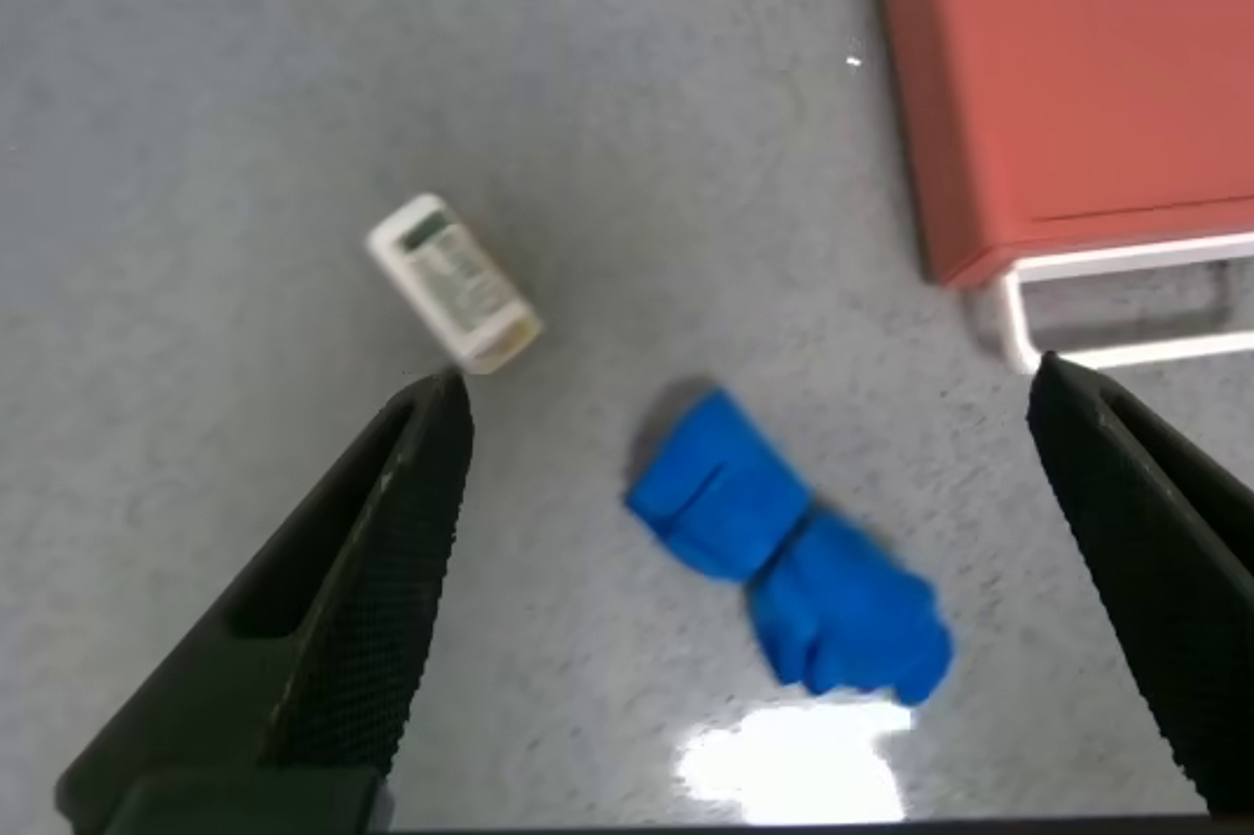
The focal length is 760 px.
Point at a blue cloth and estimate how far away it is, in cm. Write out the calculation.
Pixel: (852, 632)
Edge pixels: (660, 451), (926, 698)
Size in pixels = √((926 − 660)² + (698 − 451)²) = 363 px
Physical size ≈ 16.6 cm
Distance = focal length × physical size / size in pixels = 760 × 16.6 / 363 = 34.8 cm
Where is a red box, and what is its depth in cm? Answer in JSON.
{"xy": [1121, 120], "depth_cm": 34.7}
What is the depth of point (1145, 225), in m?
0.334
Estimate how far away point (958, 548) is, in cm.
39.4
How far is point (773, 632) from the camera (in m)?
0.359
